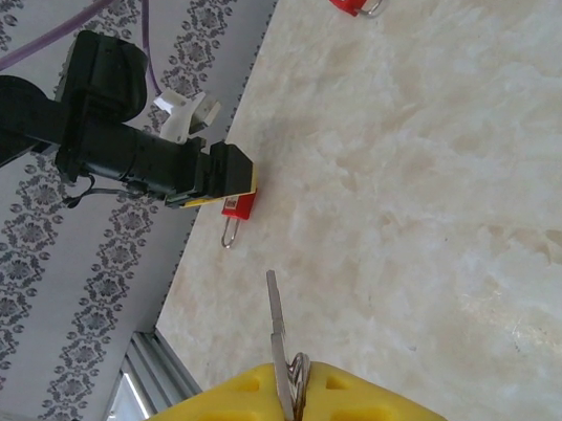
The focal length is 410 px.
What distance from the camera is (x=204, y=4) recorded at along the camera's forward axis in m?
0.690

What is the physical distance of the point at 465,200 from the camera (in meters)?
0.302

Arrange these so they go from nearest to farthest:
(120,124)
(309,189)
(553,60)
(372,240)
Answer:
(553,60) < (372,240) < (120,124) < (309,189)

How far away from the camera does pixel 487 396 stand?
0.809 feet

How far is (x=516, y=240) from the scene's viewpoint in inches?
10.40

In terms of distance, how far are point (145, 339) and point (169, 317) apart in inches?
4.21

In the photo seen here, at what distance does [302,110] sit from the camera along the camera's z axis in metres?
0.511

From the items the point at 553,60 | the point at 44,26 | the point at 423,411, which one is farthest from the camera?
the point at 44,26

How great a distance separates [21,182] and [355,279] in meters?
0.503

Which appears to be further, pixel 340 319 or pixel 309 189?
pixel 309 189

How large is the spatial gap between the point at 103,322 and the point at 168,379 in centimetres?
18.2

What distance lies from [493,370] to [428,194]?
0.139 meters

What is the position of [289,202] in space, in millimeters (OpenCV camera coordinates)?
(10, -8, 471)

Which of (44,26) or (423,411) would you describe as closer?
(423,411)

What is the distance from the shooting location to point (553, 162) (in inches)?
10.31

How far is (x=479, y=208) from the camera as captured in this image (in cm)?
29.1

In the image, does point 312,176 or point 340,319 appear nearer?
point 340,319

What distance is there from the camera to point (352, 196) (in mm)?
395

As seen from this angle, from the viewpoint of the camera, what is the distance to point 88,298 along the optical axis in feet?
2.173

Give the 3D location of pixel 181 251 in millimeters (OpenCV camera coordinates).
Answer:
(-177, 74, 735)

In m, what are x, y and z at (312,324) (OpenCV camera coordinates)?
(0.030, 0.107, 0.382)

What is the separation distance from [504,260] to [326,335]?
165 mm

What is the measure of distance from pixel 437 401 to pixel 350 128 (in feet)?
0.882
